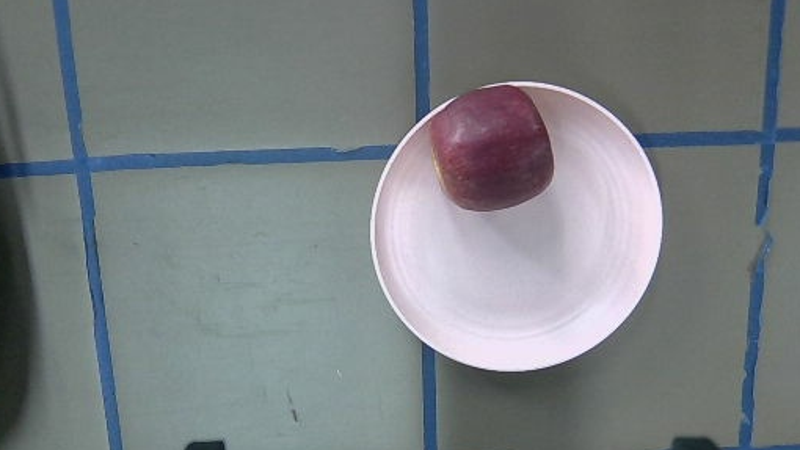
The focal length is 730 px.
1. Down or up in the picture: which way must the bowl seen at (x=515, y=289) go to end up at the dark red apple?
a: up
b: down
a
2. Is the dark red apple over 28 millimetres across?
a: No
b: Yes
b
